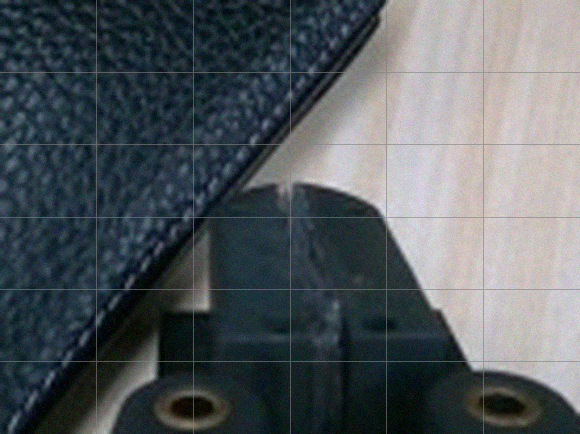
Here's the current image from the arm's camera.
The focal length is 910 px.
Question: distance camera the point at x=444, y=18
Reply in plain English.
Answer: Around 16.0cm.

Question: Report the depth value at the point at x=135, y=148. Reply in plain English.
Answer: The depth is 11.8cm.

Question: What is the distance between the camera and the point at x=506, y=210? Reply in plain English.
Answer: Roughly 14.0cm from the viewpoint.

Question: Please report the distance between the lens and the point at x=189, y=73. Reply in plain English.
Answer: Approximately 12.5cm.

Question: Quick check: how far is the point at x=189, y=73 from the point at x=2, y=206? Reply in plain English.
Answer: 3.2cm

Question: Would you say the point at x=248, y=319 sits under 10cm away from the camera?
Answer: Yes.

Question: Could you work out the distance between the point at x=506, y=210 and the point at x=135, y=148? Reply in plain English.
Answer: About 5.8cm apart.

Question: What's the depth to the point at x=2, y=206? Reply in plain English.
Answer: Close to 11.0cm.

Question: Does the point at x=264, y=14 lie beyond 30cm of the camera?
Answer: No.

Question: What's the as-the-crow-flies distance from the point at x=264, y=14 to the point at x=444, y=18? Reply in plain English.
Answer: Estimated: 4.1cm.

